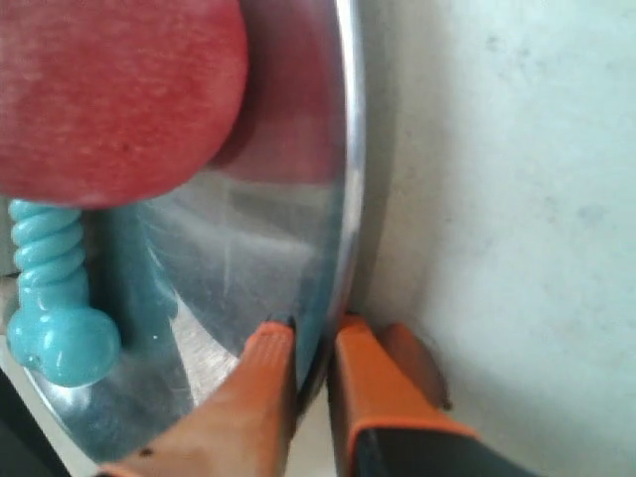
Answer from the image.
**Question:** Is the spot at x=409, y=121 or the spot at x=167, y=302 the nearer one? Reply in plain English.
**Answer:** The closer one is the spot at x=409, y=121.

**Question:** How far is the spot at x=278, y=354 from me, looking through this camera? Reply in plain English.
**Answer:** 94 mm or so.

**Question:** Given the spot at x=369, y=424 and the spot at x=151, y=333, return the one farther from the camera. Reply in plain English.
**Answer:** The more distant is the spot at x=151, y=333.

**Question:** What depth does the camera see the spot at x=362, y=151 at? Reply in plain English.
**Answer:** Somewhere near 105 mm.

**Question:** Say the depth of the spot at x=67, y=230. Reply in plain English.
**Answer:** It's about 199 mm away.

